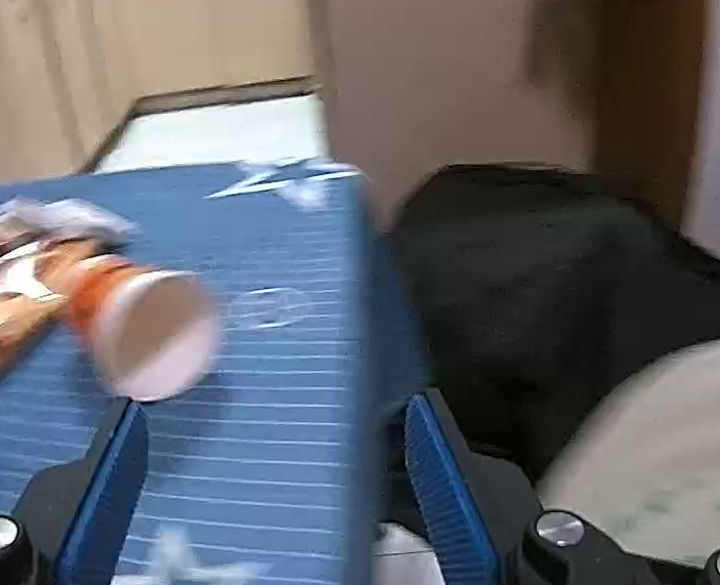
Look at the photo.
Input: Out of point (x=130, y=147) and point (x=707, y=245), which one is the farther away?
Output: point (x=130, y=147)
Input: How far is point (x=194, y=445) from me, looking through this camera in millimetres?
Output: 300 millimeters
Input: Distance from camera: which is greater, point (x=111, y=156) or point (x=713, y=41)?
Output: point (x=111, y=156)
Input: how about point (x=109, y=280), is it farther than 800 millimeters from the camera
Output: no
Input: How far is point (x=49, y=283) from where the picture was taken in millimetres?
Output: 392 millimeters
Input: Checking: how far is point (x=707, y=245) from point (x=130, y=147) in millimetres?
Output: 1967 millimeters
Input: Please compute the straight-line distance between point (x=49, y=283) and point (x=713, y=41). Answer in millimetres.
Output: 885 millimeters
